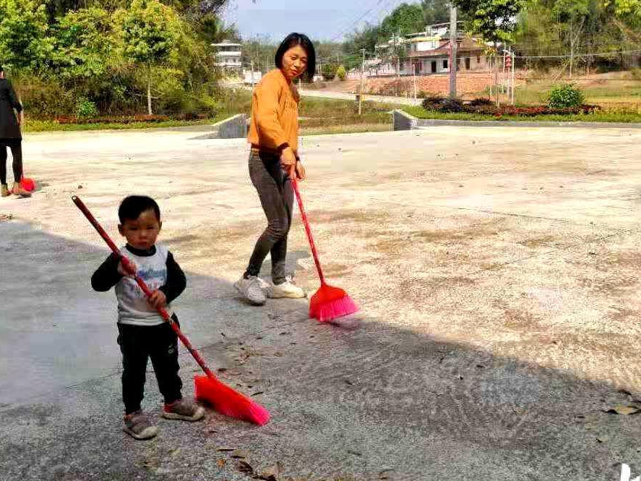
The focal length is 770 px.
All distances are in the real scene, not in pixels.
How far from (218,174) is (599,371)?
9.22 meters

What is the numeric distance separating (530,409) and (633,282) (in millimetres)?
2391

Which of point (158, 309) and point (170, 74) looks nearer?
point (158, 309)

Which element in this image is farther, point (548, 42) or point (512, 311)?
point (548, 42)

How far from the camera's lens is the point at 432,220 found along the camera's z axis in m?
7.72

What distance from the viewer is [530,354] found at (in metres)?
4.06

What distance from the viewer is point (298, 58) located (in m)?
4.92

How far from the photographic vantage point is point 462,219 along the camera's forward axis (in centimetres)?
770

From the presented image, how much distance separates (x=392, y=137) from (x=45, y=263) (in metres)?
14.9

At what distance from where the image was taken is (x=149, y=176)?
12438 mm

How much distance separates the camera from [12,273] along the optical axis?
6201 millimetres

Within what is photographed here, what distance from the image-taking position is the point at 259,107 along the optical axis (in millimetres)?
4968

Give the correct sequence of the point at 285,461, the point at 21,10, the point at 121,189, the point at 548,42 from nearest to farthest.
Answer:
the point at 285,461
the point at 121,189
the point at 21,10
the point at 548,42

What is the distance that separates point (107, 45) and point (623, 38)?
160 ft

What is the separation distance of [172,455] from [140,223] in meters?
0.95

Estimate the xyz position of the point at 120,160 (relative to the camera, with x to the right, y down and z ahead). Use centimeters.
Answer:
(-406, -163, 1562)

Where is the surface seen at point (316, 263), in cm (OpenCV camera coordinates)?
(-2, 15, 501)

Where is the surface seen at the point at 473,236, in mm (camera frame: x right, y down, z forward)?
(1378, -32, 6918)

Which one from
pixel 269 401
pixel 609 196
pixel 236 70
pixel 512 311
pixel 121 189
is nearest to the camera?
pixel 269 401

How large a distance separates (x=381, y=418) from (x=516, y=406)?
0.61 metres

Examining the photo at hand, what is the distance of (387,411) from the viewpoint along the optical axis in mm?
3394

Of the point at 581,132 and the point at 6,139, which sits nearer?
the point at 6,139

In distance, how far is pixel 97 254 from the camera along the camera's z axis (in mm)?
6743
